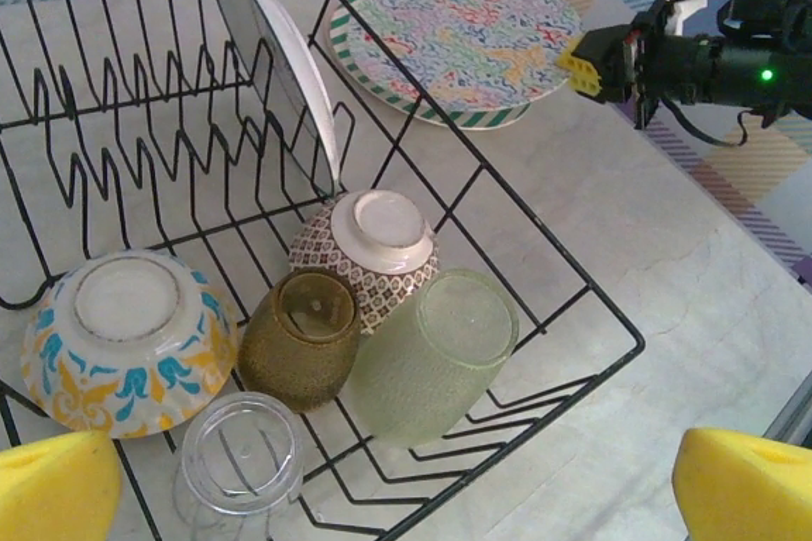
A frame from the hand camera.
Q: Quick question: the white plate at (250, 2) or the small bowl at (131, 340), which is farther from the gripper's fingertips?
A: The white plate
Q: The amber cup is where the small bowl at (131, 340) has to end up. Which way does it move, left or right?
A: Right
Q: In the photo, compared with the white plate at (250, 2), is the amber cup down or up?
A: Down
